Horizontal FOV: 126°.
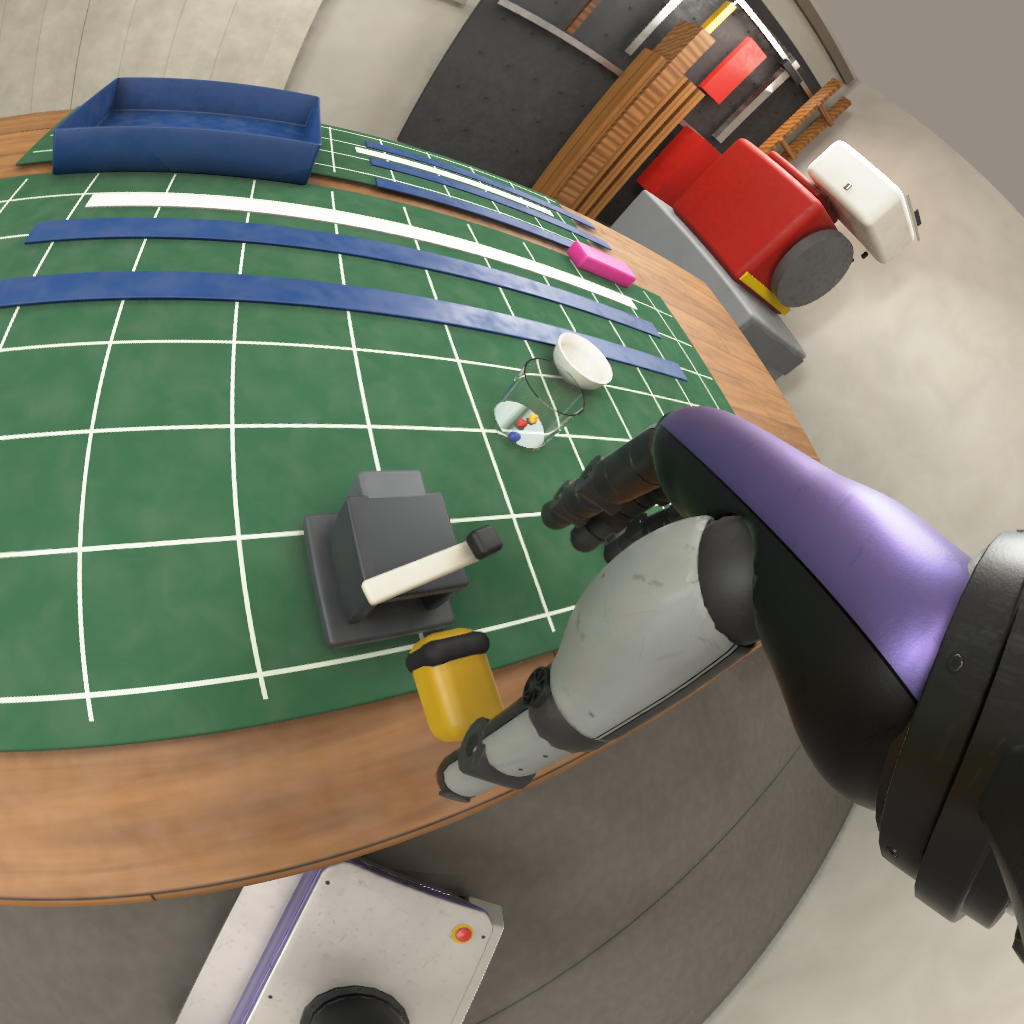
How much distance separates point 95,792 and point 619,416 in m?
0.845

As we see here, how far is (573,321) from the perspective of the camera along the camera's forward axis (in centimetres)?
85.9

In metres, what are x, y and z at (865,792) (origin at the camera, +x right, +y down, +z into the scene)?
(0.080, 0.064, 0.070)

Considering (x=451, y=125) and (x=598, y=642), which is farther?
(x=451, y=125)

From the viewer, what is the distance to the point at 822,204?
164.7 cm

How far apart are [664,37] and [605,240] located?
71.47 inches

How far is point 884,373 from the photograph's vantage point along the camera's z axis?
2.303 m

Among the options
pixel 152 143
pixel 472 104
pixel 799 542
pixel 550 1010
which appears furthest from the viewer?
pixel 472 104

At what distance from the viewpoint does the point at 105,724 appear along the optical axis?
8.85 inches

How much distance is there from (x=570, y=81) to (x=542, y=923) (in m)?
3.652

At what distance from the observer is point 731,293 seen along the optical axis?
1.874m

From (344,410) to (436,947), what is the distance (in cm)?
93.6

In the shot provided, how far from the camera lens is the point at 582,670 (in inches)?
5.62

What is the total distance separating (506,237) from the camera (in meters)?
0.910

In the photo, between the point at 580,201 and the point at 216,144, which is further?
the point at 580,201

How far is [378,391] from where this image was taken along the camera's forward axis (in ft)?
1.690

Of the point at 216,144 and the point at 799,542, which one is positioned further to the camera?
the point at 216,144

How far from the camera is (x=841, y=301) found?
2.463 meters

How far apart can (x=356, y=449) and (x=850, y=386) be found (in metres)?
3.329

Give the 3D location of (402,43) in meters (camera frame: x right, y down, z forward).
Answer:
(-0.553, -2.365, 1.436)

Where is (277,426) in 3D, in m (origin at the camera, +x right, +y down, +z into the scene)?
(-0.237, -0.086, 0.423)

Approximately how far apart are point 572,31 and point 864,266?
2422 mm

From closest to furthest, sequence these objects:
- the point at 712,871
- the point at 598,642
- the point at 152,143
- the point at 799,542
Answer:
the point at 799,542
the point at 598,642
the point at 152,143
the point at 712,871
